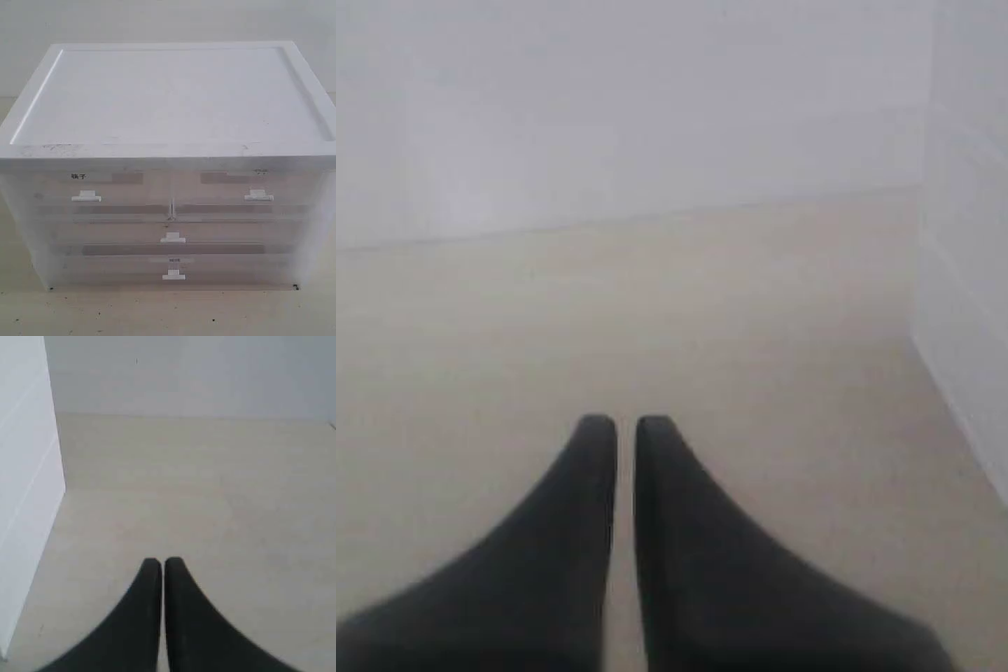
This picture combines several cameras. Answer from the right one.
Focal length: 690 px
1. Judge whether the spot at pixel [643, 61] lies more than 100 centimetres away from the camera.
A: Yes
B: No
B
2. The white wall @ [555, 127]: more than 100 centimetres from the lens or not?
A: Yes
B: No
B
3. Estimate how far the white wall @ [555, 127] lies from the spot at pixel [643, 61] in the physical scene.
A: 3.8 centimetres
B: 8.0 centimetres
B
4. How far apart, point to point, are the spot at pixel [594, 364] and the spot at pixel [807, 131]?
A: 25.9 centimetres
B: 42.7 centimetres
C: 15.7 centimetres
A
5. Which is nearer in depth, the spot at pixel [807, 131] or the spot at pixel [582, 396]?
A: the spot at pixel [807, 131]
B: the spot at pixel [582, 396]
B
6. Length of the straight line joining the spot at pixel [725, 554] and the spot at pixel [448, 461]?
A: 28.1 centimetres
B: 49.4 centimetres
A
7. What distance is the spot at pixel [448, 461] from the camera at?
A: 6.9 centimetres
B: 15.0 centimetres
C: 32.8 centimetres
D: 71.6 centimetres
C
